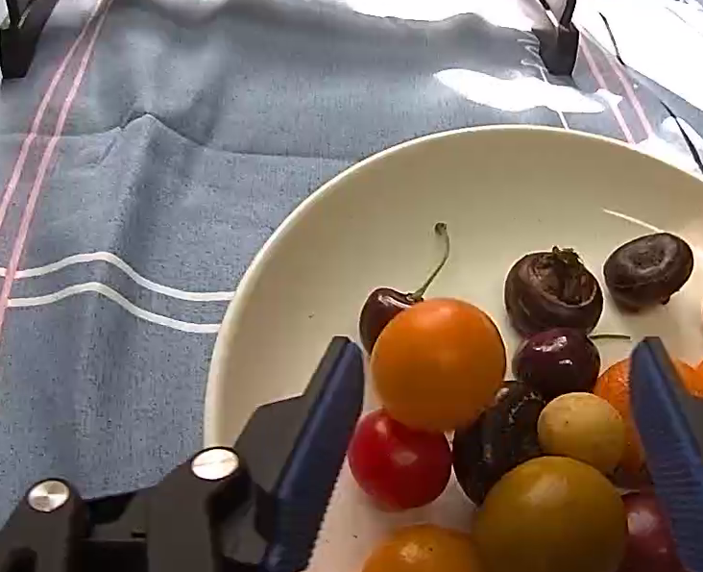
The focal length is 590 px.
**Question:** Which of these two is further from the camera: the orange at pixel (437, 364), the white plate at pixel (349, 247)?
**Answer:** The white plate is further away.

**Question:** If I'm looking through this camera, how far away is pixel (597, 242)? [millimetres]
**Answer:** About 237 mm from the camera.

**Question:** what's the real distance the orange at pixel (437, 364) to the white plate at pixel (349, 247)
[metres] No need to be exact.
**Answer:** Approximately 0.08 m.

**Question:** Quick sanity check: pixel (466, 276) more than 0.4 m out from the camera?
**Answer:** No.

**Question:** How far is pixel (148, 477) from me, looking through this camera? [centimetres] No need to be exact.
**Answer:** 17 cm.

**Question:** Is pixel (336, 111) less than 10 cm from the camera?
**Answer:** No.

